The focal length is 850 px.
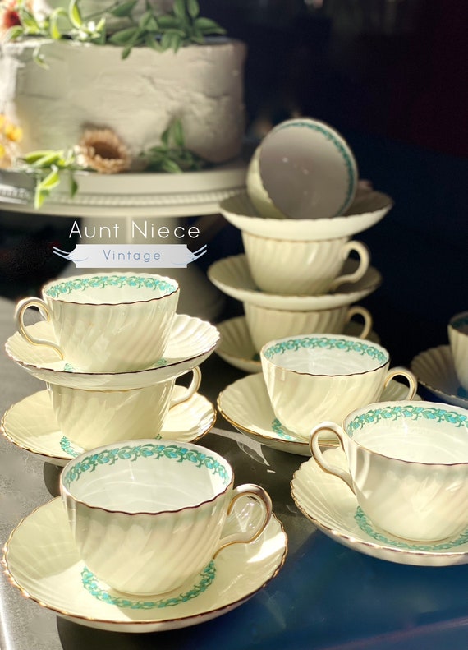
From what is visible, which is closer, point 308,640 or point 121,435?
point 308,640

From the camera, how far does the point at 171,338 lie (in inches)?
26.2

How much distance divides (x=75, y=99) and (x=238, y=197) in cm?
21

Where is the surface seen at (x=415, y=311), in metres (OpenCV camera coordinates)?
(0.21, -0.02, 1.00)

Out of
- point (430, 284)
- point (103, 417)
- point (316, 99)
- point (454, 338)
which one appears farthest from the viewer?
point (316, 99)

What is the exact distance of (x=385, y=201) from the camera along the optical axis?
878 mm

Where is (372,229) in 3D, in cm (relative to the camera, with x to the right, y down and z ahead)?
(18, -12, 109)

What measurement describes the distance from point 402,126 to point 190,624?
729 mm

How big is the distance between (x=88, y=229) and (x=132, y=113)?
238 millimetres

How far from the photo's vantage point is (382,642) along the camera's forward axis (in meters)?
0.48

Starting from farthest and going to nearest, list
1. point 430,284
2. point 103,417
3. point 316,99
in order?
1. point 316,99
2. point 430,284
3. point 103,417

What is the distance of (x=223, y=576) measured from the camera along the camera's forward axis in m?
0.49

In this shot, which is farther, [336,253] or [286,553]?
[336,253]

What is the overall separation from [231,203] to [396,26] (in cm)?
31

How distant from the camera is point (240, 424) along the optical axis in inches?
26.6

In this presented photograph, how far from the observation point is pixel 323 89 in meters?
1.14

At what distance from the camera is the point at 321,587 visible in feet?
1.71

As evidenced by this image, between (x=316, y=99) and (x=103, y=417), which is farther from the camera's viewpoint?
(x=316, y=99)

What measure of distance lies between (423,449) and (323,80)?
69cm

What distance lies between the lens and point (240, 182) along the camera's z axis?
93 cm

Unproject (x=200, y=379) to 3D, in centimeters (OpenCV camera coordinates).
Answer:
(-3, 5, 77)

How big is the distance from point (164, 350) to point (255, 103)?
0.70 meters

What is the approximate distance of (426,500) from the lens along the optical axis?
20.1 inches
